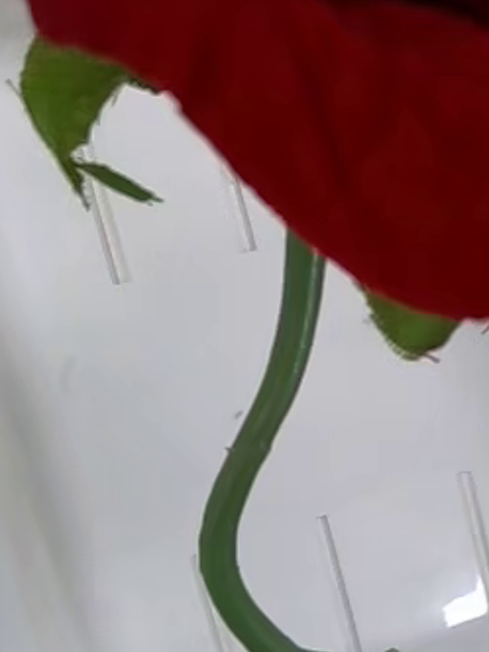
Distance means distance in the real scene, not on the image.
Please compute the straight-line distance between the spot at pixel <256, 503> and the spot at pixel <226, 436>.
2.8 cm
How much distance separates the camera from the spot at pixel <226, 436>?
28.5 cm
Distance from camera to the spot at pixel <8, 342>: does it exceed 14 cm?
Yep
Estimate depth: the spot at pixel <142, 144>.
28.2 cm
